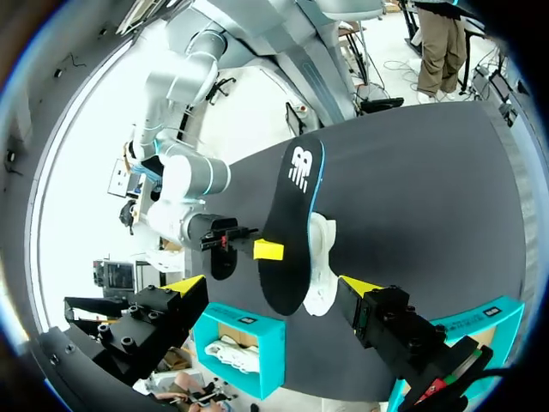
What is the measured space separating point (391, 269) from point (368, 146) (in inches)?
14.45

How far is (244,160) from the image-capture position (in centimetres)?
79.1

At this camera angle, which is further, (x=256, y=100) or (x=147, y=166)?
(x=256, y=100)

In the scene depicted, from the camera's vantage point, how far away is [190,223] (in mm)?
313

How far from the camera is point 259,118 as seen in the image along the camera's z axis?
6.407 feet

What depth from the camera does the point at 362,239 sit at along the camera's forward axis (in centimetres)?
45.1

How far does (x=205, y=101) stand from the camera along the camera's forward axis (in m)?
3.07

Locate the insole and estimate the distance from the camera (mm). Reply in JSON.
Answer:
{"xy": [292, 215], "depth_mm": 236}

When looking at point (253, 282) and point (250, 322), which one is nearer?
point (250, 322)

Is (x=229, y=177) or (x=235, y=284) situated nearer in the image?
(x=229, y=177)

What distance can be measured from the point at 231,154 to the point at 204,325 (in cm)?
191.6

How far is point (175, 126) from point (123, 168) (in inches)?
58.76

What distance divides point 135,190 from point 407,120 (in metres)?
2.90

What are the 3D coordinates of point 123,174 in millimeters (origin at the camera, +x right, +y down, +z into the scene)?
(-2381, -566, 2109)

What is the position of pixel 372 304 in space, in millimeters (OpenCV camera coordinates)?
(46, 43, 66)

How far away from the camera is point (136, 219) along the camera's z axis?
1953 millimetres

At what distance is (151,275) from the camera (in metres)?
2.44

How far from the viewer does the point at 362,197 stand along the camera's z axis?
47.2 centimetres
